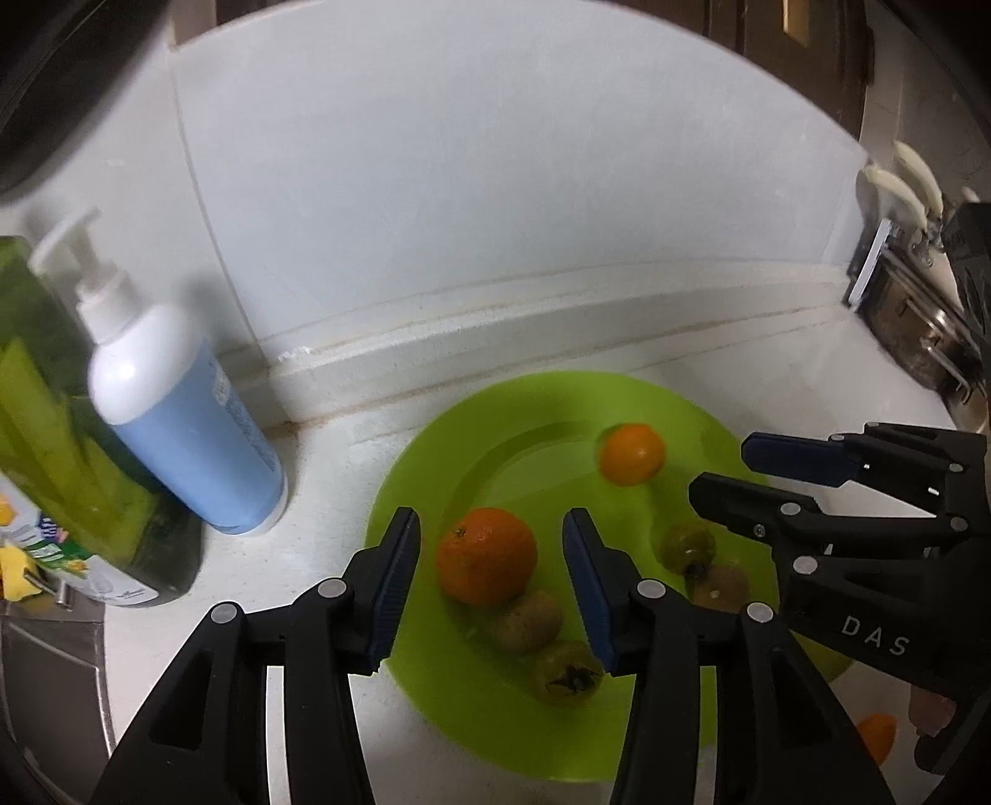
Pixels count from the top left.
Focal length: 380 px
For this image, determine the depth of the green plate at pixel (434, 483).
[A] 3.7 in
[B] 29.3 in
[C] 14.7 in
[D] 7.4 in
D

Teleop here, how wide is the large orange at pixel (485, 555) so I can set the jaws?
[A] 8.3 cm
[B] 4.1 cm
B

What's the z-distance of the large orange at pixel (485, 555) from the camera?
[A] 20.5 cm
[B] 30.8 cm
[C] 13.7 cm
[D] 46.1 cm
C

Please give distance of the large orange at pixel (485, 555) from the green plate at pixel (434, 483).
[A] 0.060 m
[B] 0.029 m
A

